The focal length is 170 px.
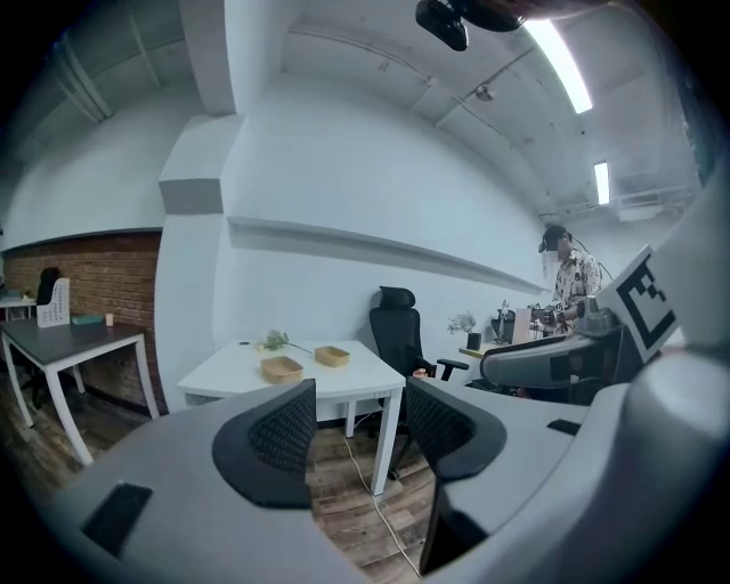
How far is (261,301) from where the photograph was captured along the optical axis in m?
1.020

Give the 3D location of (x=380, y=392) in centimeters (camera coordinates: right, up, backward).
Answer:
(6.5, -37.2, -60.0)

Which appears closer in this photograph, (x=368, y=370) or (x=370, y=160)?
(x=368, y=370)

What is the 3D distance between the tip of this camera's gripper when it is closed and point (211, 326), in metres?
1.056

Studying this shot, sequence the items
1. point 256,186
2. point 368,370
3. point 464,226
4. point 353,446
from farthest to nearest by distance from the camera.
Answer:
point 464,226
point 353,446
point 256,186
point 368,370

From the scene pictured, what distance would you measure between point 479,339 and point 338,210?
1383mm

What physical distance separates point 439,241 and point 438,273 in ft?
1.038

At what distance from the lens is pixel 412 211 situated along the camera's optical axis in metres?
1.265

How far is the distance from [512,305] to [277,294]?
9.951ft

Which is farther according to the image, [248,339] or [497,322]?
[497,322]

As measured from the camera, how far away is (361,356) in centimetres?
88.2

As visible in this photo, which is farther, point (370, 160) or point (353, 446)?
point (370, 160)

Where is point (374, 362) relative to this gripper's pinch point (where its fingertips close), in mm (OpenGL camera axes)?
(49, -281, -710)

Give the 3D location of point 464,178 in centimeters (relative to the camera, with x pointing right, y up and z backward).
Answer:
(114.3, 130.8, -157.3)

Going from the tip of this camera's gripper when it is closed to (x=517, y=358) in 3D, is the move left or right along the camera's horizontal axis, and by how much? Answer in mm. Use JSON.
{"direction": "right", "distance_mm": 125}

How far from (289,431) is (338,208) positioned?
1171 millimetres

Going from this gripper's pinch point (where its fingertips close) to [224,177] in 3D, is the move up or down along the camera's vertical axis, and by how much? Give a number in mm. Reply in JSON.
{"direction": "up", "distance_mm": 670}

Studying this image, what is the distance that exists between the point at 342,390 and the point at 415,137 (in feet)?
6.959

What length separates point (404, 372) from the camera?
1161 millimetres

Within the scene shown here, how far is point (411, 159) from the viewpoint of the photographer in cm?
129.1

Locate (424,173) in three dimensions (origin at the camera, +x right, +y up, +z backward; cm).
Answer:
(56.1, 109.8, -134.2)

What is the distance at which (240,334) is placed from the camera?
0.965m

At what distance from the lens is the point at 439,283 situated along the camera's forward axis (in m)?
1.555

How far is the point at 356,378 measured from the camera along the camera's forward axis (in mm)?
630

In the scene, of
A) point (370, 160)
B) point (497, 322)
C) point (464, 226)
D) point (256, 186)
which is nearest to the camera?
point (256, 186)

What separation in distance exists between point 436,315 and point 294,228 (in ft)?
4.513

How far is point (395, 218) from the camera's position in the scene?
1203 millimetres
